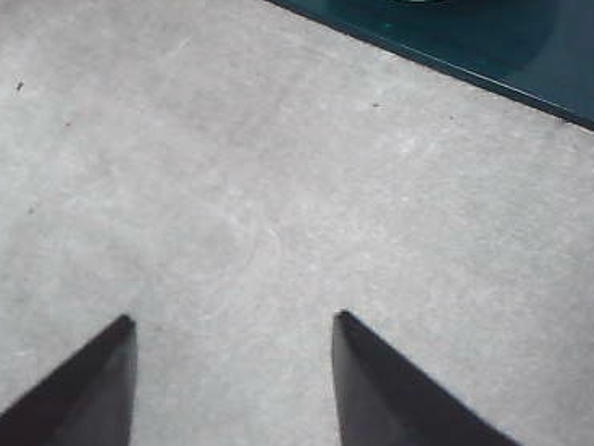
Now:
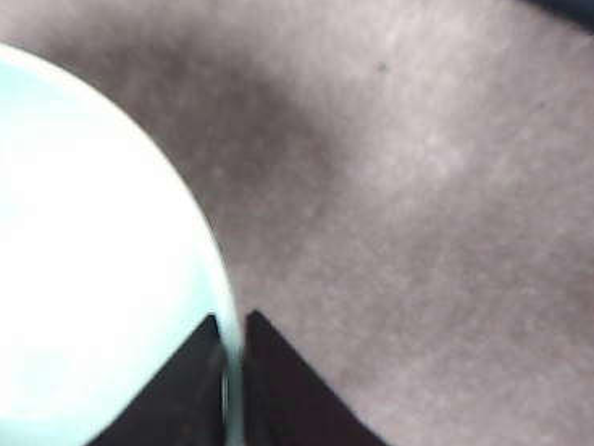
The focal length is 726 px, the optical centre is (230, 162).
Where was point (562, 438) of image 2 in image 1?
[466, 269]
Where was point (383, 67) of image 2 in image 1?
[375, 105]
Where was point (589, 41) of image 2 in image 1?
[473, 89]
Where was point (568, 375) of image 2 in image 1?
[468, 239]
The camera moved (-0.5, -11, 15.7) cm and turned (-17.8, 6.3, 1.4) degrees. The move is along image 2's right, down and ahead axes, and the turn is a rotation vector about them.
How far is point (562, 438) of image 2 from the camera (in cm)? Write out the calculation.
In image 1: (466, 269)
Lens distortion: small
Without the rotation = (466, 269) rotated by (17.8, -6.3, -1.4) degrees = (380, 37)
Disparity in y = 37 − 438 = -401 px
Pixels from centre = 37 − 162 = -125 px
Depth = (focal length × move down − pixels from centre × move ahead) / disparity = (726 × (-11) − (-125) × 15.7) / (-401) = (-7986 − (-1962.5)) / (-401) = -6023.5 / (-401) = 15.0 cm
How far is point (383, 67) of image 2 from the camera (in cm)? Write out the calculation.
In image 1: (375, 105)
Lens distortion: small
Without the rotation = (375, 105) rotated by (17.8, -6.3, -1.4) degrees = (296, -136)
Disparity in y = -136 − 67 = -203 px
Pixels from centre = -136 − 162 = -298 px
Depth = (focal length × move down − pixels from centre × move ahead) / disparity = (726 × (-11) − (-298) × 15.7) / (-203) = (-7986 − (-4678.6)) / (-203) = -3307.4 / (-203) = 16.3 cm
